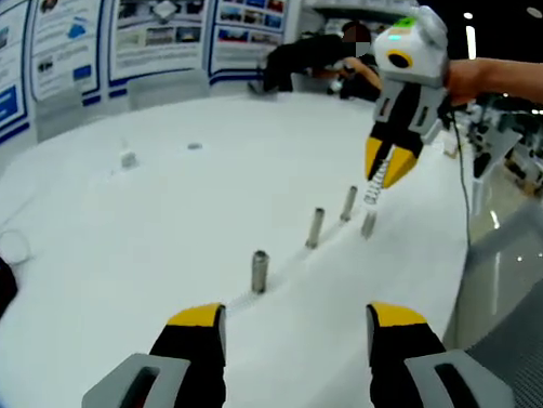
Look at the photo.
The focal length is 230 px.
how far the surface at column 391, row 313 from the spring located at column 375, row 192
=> Just about 168 mm.
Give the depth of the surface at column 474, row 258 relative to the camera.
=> That's 277 mm.
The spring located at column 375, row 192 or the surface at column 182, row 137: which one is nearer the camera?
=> Looks like the spring located at column 375, row 192.
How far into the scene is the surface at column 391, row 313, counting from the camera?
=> 85 mm, roughly.
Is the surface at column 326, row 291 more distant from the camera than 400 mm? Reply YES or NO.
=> NO.
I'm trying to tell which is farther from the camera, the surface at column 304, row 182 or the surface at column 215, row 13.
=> The surface at column 215, row 13, it's more distant.
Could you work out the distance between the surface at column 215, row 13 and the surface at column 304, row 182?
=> Close to 2248 mm.
